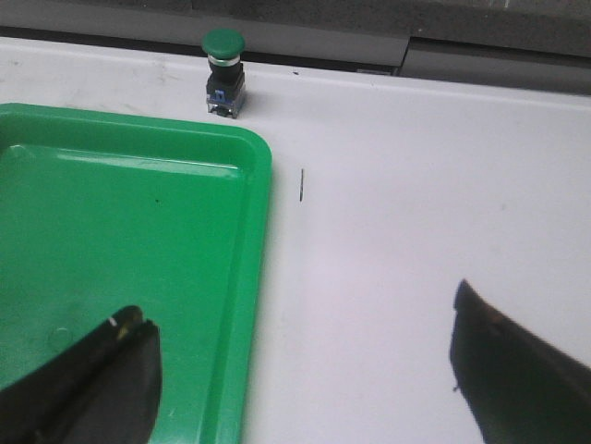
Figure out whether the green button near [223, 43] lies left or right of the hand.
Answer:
Left.
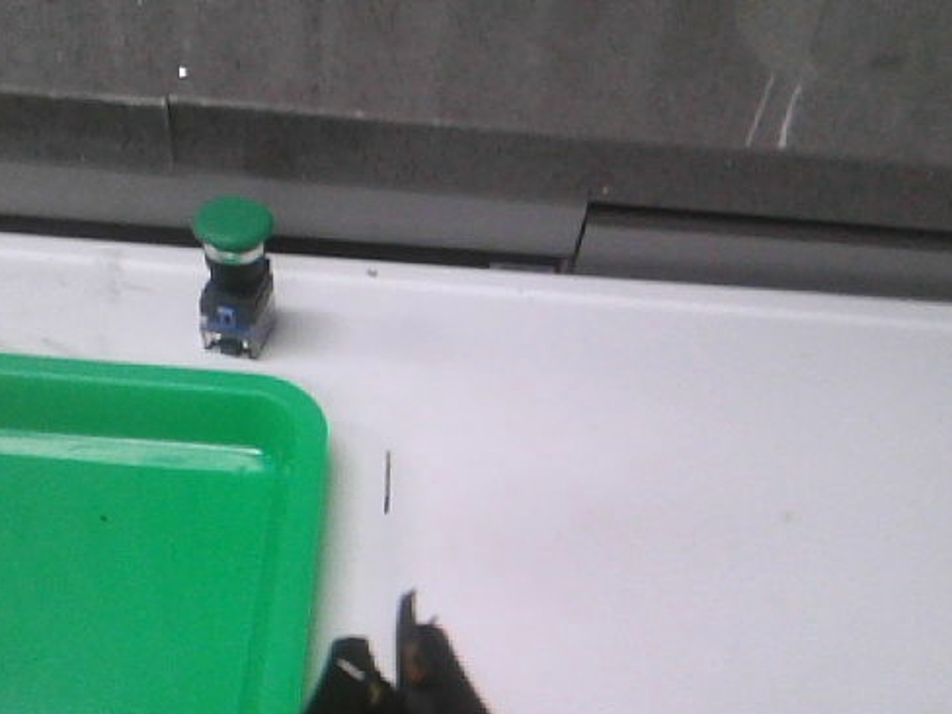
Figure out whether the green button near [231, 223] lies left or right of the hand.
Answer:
Left.
